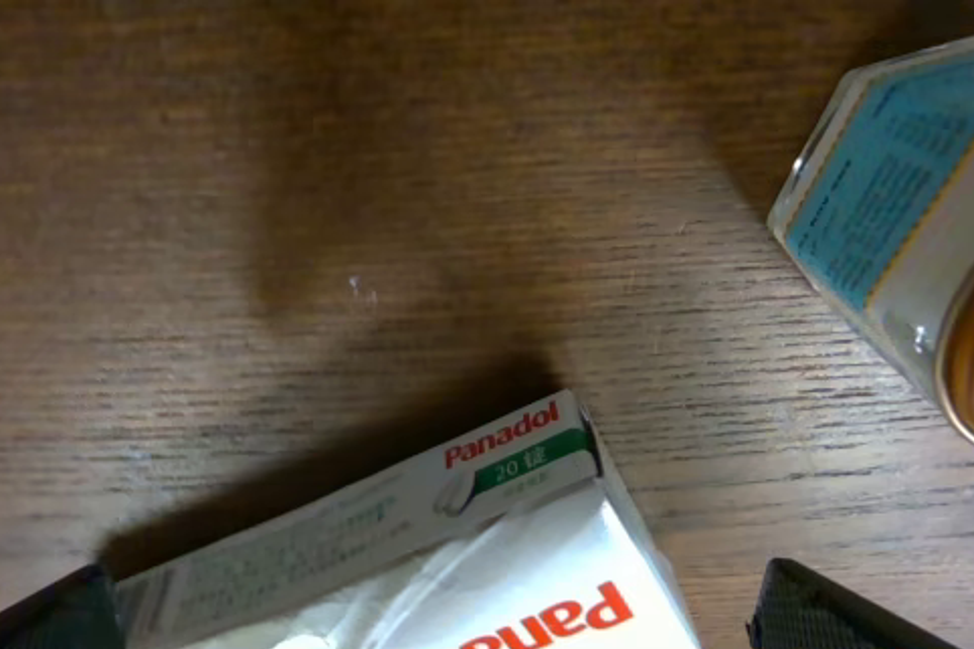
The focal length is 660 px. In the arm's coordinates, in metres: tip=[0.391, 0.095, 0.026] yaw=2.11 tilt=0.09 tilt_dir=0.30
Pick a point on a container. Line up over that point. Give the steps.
Container: pixel (930, 213)
Where the gripper would land: (440, 523)
Offset right in the picture ≈ 0.054 m
Offset up in the picture ≈ 0.056 m
Picture right, in the arm's axes = (cos(yaw), sin(yaw)) = (cos(2.11), sin(2.11)) = (-0.513, 0.858)
Picture up, in the arm's axes = (-sin(yaw), cos(yaw)) = (-0.858, -0.513)
Move = offset right * picture right + offset up * picture up = 0.054 * (-0.513, 0.858) + 0.056 * (-0.858, -0.513) = (-0.076, 0.018) m
New position = tip + move = (0.391, 0.095) + (-0.076, 0.018) = (0.315, 0.113) m
Distance to move = sqrt((-0.076)^2 + 0.018^2) = 0.078 m
Lined up already (within 0.02 m)? 0.078 >= 0.02, so no
